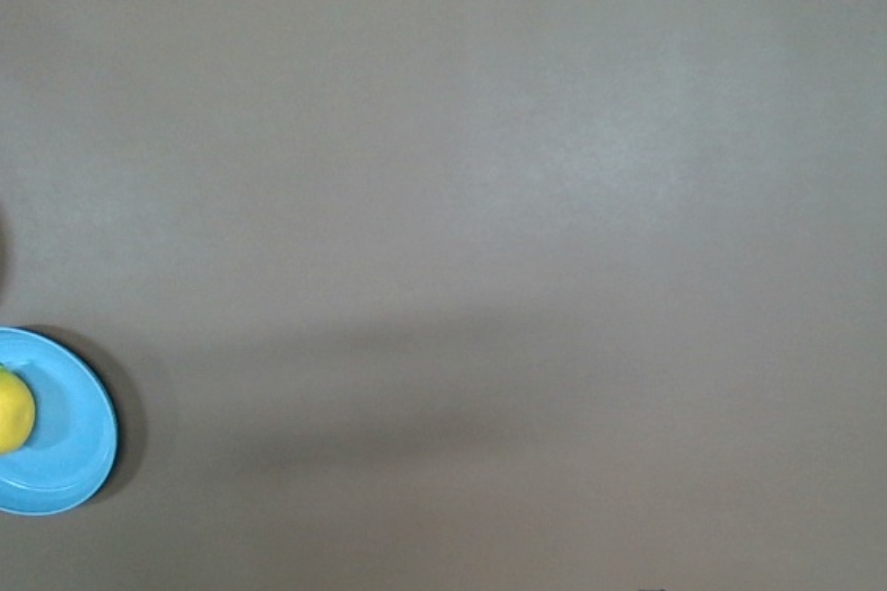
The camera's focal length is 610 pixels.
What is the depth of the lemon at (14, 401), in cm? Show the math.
True size ~ 7.4 cm
Opposite edges: (14, 374), (14, 450)
Size in pixels = 450 - 374 = 76 px
Depth = focal length * true size / size in pixels = 610 * 7.4 / 76 = 59.4 cm
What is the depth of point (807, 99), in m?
0.535
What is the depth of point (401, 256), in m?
0.577
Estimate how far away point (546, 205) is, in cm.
56.3
